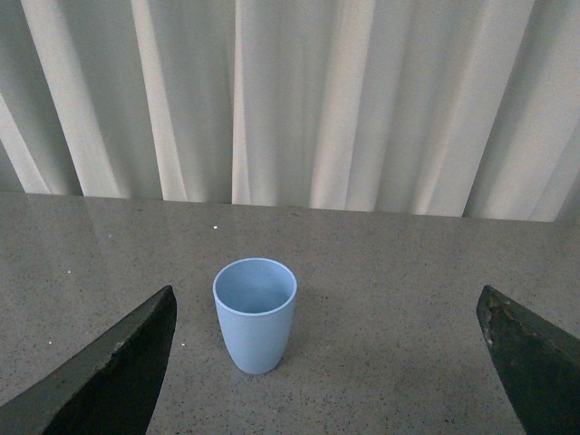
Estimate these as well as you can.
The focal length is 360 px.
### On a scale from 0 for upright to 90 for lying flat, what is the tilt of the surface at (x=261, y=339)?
~8 deg

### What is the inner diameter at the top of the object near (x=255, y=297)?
~7.7 centimeters

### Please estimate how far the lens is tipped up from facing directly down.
~59 deg

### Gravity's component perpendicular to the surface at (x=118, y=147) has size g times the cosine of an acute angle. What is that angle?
~84 deg

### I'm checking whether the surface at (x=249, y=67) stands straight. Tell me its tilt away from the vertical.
~8 deg

